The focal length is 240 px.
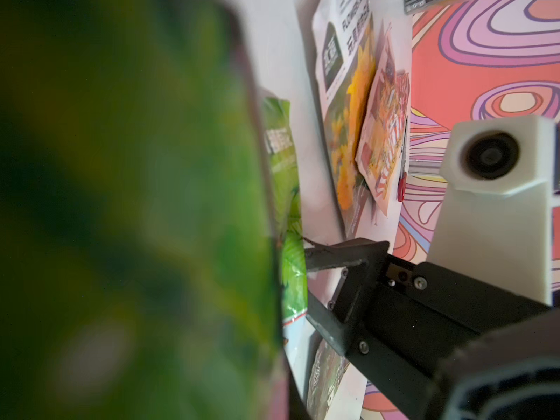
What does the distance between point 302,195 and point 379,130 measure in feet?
0.494

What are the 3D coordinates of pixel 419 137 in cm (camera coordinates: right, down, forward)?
(37.6, -18.5, 67.6)

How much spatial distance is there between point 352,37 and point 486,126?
0.278 ft

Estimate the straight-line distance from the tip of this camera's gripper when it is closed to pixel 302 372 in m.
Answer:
0.087

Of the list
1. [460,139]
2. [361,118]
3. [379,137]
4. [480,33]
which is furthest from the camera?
[480,33]

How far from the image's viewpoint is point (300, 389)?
0.165m

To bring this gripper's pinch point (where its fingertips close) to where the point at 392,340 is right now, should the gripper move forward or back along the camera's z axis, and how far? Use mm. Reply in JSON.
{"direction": "forward", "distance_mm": 48}

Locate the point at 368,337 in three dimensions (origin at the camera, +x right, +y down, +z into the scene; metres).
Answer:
(0.053, 0.073, 0.151)

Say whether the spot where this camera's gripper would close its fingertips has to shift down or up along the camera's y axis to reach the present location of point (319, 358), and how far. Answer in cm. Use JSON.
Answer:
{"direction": "down", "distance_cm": 5.6}

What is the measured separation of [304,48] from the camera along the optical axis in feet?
0.314

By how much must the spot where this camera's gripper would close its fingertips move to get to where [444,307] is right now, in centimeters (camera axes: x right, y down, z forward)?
(9.0, -0.4, 3.1)

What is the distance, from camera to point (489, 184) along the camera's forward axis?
0.130m

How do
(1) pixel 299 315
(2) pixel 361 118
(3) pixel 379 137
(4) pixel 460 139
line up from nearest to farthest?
(1) pixel 299 315 < (4) pixel 460 139 < (2) pixel 361 118 < (3) pixel 379 137

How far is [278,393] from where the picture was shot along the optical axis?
64 millimetres

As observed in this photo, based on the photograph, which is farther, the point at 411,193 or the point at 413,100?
the point at 411,193

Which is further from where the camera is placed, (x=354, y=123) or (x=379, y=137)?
(x=379, y=137)

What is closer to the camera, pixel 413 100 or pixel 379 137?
pixel 379 137

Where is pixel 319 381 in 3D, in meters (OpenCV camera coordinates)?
(0.031, 0.131, 0.198)

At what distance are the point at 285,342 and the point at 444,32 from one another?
0.505m

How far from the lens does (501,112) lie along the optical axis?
535mm

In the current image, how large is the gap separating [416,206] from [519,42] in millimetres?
459

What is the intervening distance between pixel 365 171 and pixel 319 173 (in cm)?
10.7

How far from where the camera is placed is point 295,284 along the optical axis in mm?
109

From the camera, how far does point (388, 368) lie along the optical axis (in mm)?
137

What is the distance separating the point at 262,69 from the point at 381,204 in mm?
279

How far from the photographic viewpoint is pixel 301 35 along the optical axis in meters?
0.092

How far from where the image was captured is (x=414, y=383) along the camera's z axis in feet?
0.413
